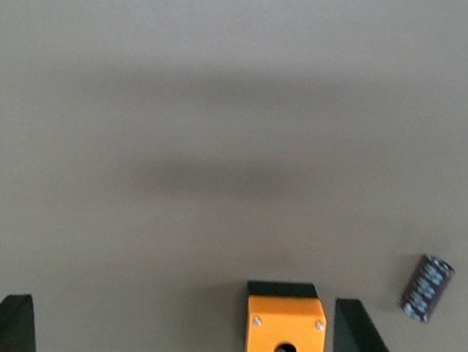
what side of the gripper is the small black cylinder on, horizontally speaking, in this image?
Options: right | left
right
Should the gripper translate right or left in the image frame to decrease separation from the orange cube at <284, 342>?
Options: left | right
right
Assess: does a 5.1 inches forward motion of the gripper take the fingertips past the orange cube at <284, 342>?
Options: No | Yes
No
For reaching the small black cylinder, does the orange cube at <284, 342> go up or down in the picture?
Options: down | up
up
